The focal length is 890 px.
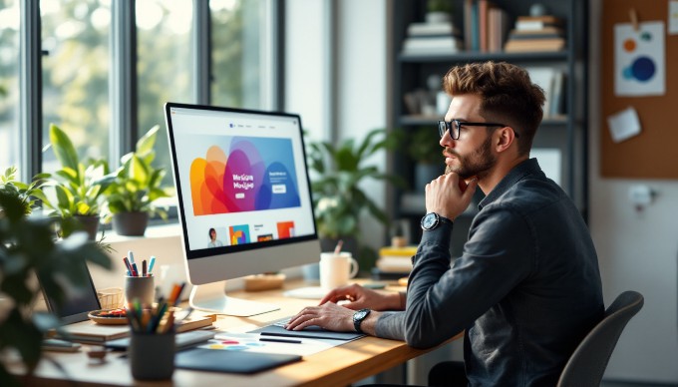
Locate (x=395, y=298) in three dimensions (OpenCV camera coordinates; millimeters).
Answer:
(153, 286, 2422)

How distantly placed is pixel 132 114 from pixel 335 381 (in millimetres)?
1731

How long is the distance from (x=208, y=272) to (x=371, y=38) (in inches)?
91.8

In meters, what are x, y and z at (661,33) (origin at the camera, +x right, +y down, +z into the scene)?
(1.55, -0.77, 4.29)

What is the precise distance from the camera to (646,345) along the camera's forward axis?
4.41 metres

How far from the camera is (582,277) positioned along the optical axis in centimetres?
194

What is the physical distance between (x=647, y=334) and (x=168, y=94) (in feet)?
8.51

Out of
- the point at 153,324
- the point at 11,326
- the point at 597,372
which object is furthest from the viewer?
the point at 597,372

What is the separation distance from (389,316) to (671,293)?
9.08ft

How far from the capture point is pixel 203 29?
357 cm

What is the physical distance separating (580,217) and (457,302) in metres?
0.42

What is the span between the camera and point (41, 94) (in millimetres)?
2748

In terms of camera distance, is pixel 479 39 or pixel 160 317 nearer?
pixel 160 317

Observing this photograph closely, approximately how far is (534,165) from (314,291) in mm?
950

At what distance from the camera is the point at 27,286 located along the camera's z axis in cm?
129

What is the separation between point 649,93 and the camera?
14.2 feet

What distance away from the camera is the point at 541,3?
14.5 ft

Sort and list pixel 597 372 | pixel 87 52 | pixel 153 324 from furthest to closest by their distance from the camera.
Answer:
pixel 87 52
pixel 597 372
pixel 153 324

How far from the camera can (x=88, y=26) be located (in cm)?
353

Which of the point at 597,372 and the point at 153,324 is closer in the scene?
the point at 153,324

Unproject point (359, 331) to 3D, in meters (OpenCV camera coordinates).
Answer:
(0.05, 0.33, 2.11)

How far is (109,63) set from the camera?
3203 millimetres

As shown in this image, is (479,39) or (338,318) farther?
(479,39)
